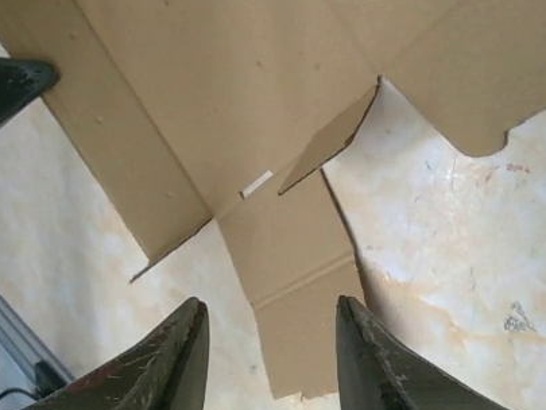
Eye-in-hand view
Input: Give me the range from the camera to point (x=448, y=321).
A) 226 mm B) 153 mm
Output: A)
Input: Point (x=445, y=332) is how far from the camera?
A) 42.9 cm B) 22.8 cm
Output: B)
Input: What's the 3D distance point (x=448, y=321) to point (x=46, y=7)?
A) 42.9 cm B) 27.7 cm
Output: B)
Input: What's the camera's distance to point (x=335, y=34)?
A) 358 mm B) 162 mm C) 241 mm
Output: C)
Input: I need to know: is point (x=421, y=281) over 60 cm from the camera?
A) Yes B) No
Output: B)
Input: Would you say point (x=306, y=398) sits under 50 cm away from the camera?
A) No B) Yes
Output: B)
